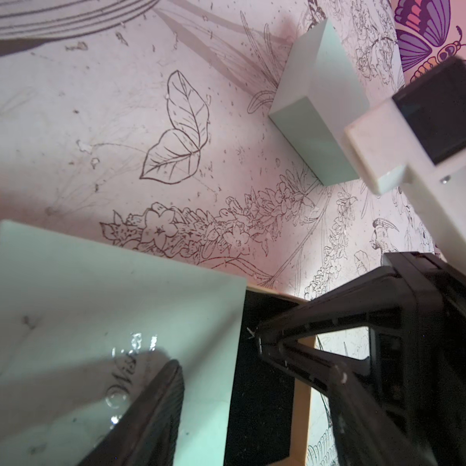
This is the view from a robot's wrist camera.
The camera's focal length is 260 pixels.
### How far must you still advance to be level with the pale green box located at (320, 102)? Give it in cm.
14.9

### Determine the lateral and vertical displacement of the end effector required to align it with the pale green box located at (320, 102) in the gripper's own frame. Give it in cm. Positive means left and up.
(-4.7, +7.9)

